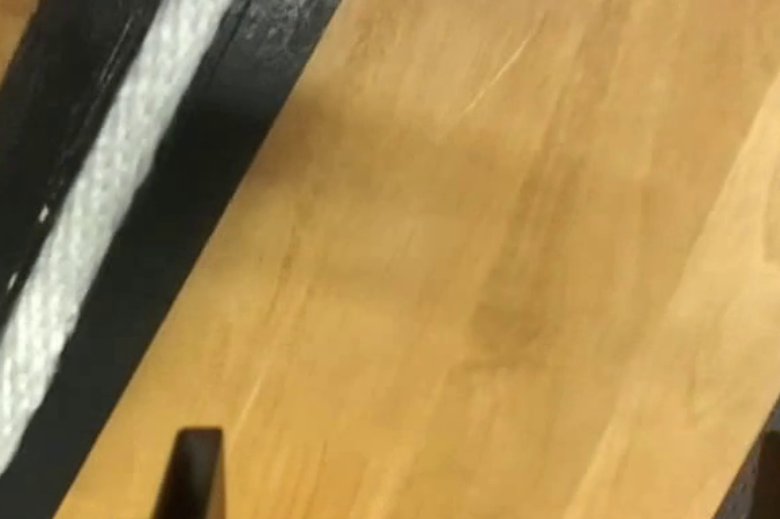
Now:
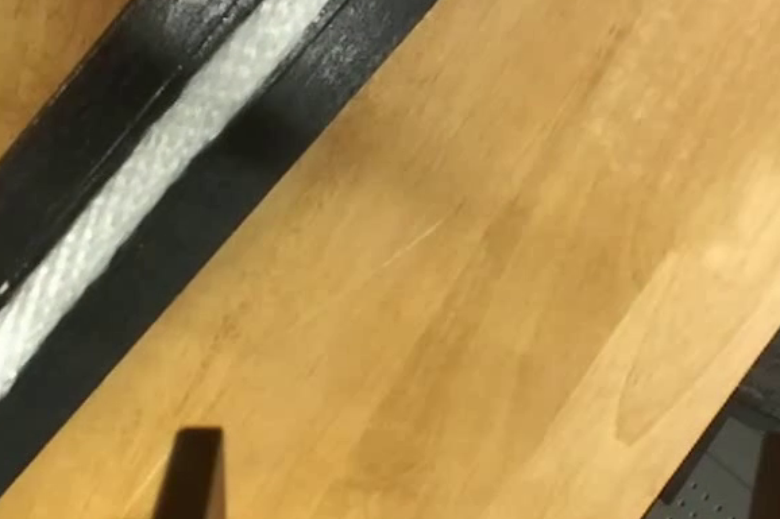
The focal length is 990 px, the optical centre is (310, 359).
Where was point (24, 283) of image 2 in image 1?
[65, 203]
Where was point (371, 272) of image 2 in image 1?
[454, 121]
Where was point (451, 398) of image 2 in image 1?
[569, 249]
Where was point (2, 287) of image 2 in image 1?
[41, 213]
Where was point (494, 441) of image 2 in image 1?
[627, 288]
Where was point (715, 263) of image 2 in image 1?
out of view
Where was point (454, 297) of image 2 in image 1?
[554, 131]
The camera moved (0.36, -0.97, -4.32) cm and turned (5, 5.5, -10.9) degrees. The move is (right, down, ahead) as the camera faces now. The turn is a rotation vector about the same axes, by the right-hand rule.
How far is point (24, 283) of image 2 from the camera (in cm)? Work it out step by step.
Same point in image 1: (65, 203)
Lens distortion: small
Without the rotation = (65, 203) rotated by (-5, -5.5, 10.9) degrees = (-8, 234)
Shift in y = 234 − 283 = -49 px
Pixels from centre = 234 − 359 = -125 px
Depth = (focal length × move down − pixels from centre × move ahead) / shift = (990 × (-0.97) − (-125) × (-4.32)) / (-49) = (-960.3 − 540) / (-49) = -1500.3 / (-49) = 30.6 cm
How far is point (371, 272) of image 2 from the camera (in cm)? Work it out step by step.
Same point in image 1: (454, 121)
Lens distortion: small
Without the rotation = (454, 121) rotated by (-5, -5.5, 10.9) degrees = (390, 234)
Shift in y = 234 − 272 = -38 px
Pixels from centre = 234 − 359 = -125 px
Depth = (focal length × move down − pixels from centre × move ahead) / shift = (990 × (-0.97) − (-125) × (-4.32)) / (-38) = (-960.3 − 540) / (-38) = -1500.3 / (-38) = 39.5 cm
